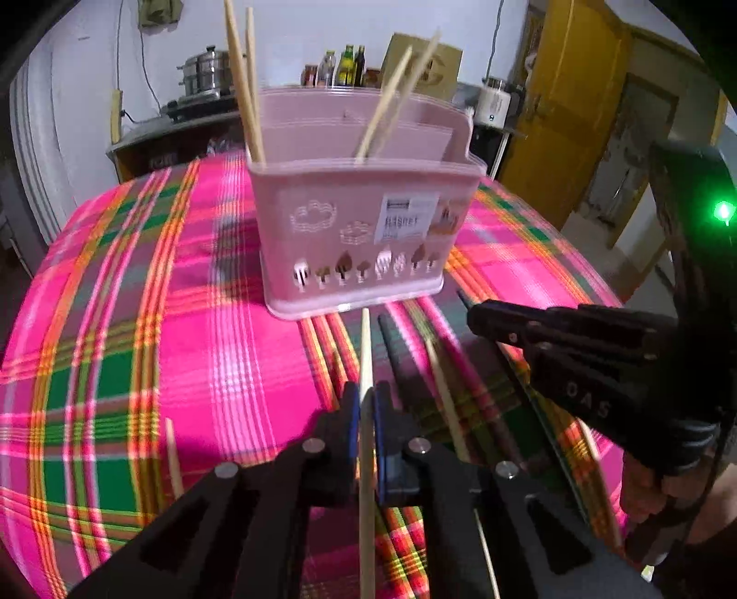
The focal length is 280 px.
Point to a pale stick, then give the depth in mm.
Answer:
(172, 455), 121 mm

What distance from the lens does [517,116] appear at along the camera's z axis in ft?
3.047

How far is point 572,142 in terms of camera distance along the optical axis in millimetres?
1110

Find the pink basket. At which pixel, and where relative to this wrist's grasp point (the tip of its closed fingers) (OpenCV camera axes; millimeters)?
[363, 240], offset (0, -82, 39)

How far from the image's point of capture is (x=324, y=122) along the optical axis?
0.141 meters

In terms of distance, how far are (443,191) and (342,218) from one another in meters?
0.065

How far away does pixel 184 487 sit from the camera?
0.368ft

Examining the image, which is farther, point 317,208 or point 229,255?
point 229,255

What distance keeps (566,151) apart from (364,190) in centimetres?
184.2

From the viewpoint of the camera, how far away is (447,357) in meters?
0.191

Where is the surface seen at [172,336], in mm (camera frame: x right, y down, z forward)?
(-139, 14, 171)

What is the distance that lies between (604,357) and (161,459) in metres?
0.223

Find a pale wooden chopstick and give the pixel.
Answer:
(365,349)

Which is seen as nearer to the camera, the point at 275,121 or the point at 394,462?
the point at 394,462

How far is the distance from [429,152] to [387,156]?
0.034 metres

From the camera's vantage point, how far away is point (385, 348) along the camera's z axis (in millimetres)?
190

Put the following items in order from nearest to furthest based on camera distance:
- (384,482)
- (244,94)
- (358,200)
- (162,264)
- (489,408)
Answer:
(384,482) < (244,94) < (358,200) < (489,408) < (162,264)

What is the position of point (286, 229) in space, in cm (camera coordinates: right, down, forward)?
(-4.2, -4.7, 14.5)

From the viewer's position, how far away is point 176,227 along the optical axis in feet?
0.821

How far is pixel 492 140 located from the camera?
1148 mm
